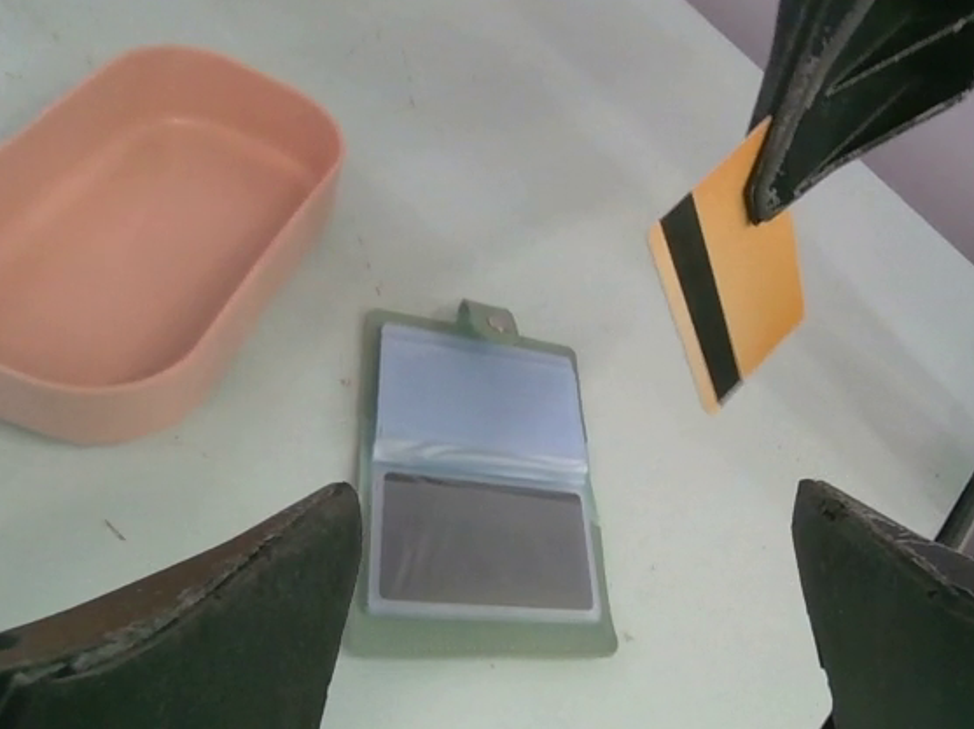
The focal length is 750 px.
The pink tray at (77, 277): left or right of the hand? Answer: left
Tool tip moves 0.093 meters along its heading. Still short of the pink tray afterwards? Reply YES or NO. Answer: YES
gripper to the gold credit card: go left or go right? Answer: right
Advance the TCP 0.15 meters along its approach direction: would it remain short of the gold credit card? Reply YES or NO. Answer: NO
